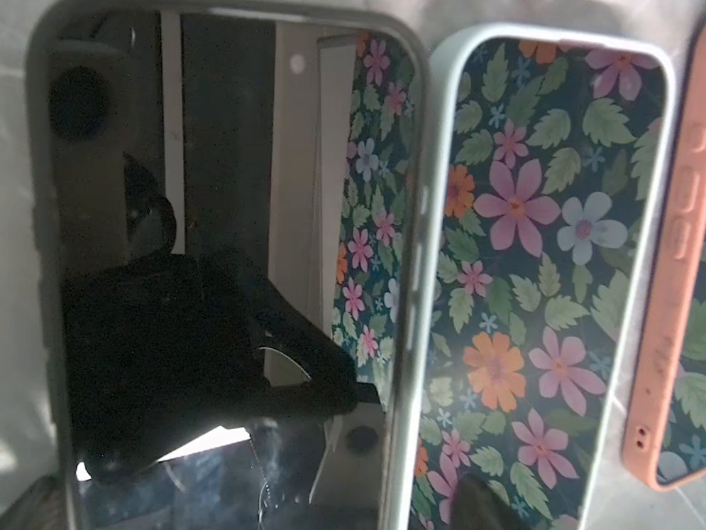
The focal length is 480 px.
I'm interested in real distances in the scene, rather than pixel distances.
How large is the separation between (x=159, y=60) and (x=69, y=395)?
0.209ft

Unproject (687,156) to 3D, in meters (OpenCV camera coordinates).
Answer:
(0.097, -0.031, 0.161)

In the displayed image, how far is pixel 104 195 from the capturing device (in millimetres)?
81

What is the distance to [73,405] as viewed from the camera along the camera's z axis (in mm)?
88

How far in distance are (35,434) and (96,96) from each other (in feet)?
0.206

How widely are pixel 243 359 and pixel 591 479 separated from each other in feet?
0.410

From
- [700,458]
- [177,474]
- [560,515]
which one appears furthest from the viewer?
[700,458]

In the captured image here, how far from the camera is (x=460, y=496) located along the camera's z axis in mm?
105

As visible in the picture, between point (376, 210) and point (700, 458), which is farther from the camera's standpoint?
point (700, 458)

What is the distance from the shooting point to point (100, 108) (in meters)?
0.077

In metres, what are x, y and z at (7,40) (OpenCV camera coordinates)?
(-0.057, -0.035, 0.067)

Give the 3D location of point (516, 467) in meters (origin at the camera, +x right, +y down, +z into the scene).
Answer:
(0.049, 0.060, 0.168)

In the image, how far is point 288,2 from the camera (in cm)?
9.0

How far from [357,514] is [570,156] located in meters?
0.107

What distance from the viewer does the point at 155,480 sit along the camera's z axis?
0.335 feet

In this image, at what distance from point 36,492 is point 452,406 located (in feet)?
0.353

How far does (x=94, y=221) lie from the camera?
8.1cm

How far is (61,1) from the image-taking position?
0.228 feet

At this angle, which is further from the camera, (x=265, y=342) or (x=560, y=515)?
(x=560, y=515)

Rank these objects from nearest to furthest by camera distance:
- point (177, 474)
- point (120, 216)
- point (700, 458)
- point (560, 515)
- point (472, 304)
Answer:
point (120, 216), point (177, 474), point (472, 304), point (560, 515), point (700, 458)

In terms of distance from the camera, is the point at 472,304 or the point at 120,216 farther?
the point at 472,304

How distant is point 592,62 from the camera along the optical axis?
131mm

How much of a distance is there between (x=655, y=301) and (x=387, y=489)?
106mm
